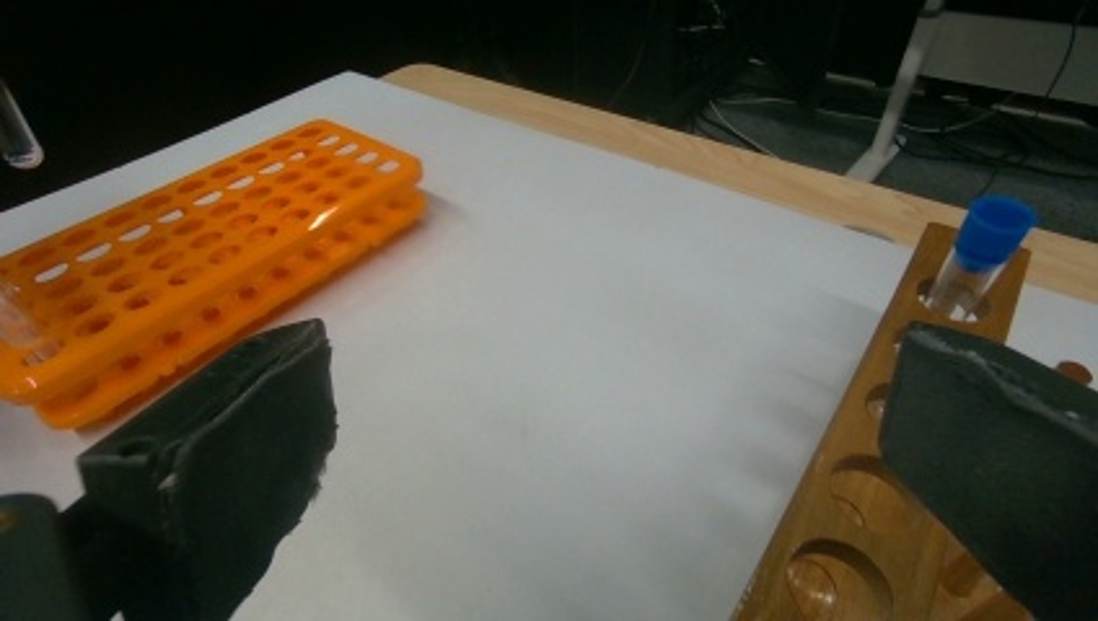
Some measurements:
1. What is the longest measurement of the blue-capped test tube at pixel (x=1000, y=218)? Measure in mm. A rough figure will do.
Approximately 41 mm.
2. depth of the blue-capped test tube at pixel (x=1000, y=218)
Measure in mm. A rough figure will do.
The blue-capped test tube at pixel (x=1000, y=218) sits about 162 mm away.
